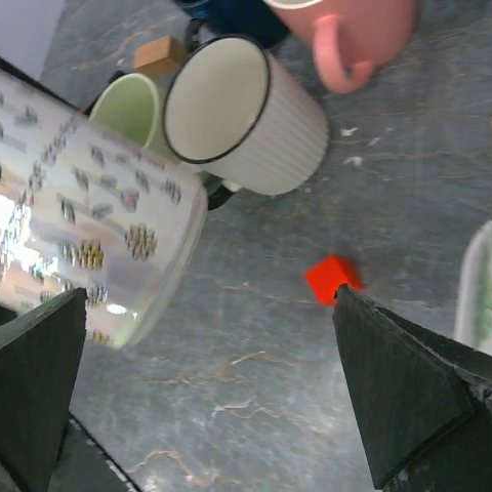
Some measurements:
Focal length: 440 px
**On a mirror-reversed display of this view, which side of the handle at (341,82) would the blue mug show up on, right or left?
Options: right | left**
right

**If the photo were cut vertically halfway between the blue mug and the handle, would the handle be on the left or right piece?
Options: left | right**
right

